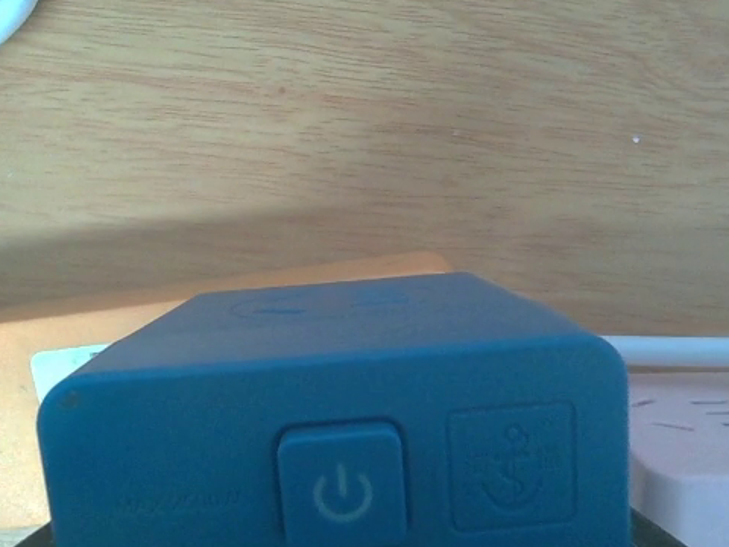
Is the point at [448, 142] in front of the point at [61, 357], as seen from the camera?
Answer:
no
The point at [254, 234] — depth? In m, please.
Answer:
about 0.155 m
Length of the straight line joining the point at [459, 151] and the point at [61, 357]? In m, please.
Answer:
about 0.105 m
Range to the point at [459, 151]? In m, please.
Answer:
about 0.151 m
